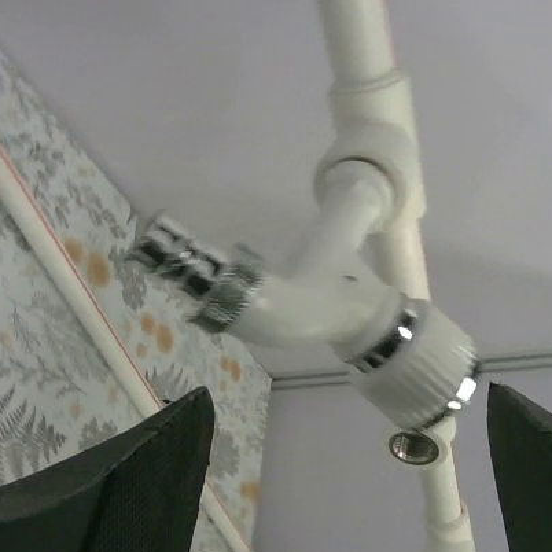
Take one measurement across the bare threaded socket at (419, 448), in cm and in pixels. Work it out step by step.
Real size ≈ 2.7 cm
Edges: (389, 448), (438, 448)
Size in the image = 438 - 389 = 49 px
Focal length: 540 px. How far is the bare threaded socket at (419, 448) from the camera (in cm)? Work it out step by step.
Distance from the camera = focal length · real size / size in the image = 540 · 2.7 / 49 = 29.8 cm
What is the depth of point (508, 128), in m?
0.586
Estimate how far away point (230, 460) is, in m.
0.876
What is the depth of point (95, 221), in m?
0.612
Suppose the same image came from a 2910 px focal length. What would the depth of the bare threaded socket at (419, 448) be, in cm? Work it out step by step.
Distance from the camera = focal length · real size / size in the image = 2910 · 2.7 / 49 = 160.3 cm
